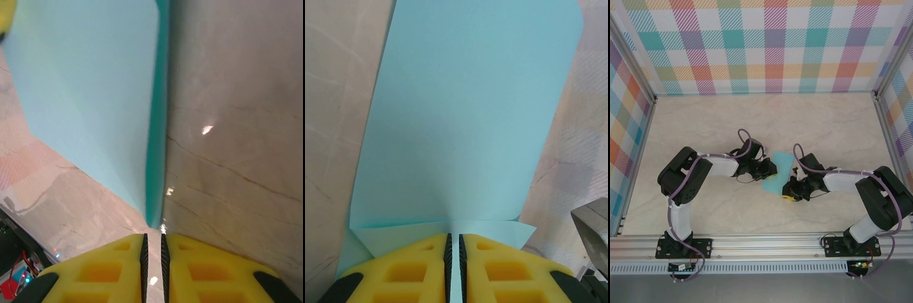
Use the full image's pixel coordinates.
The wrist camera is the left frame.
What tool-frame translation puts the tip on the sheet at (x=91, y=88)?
2.1 centimeters left, 5.5 centimeters up and 1.4 centimeters forward to reach the sheet at (x=91, y=88).

